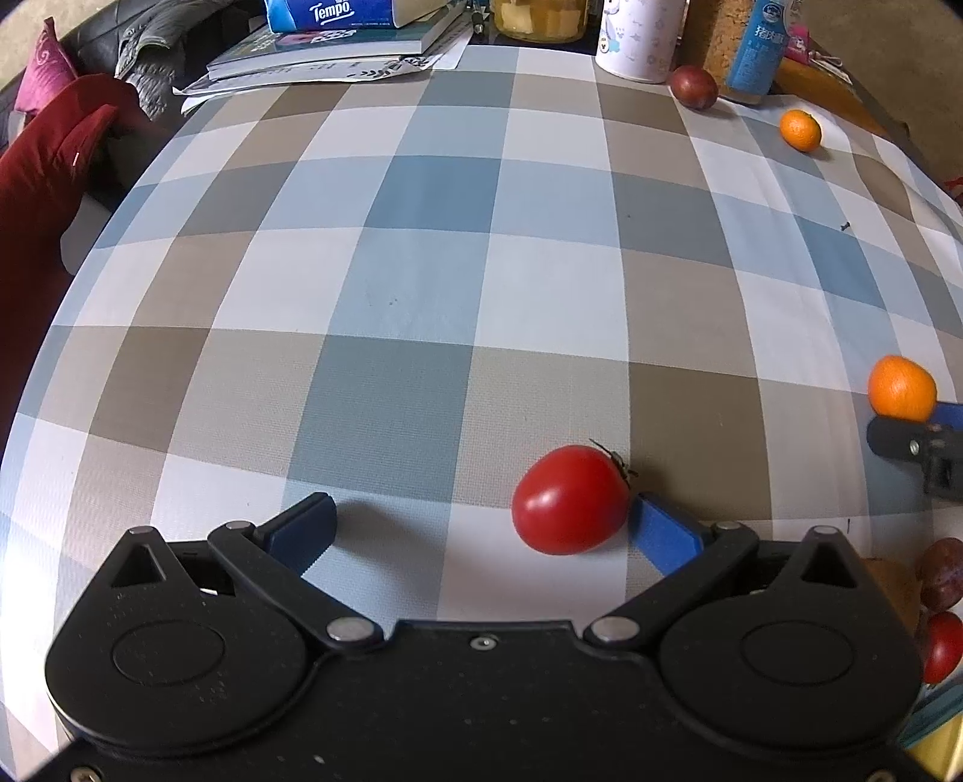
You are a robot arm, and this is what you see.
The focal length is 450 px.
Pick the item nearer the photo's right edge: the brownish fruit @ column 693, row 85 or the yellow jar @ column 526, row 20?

the brownish fruit

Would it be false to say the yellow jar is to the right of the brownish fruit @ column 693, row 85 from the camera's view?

yes

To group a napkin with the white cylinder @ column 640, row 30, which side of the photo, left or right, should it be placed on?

right

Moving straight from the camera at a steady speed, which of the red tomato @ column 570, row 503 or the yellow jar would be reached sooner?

the red tomato

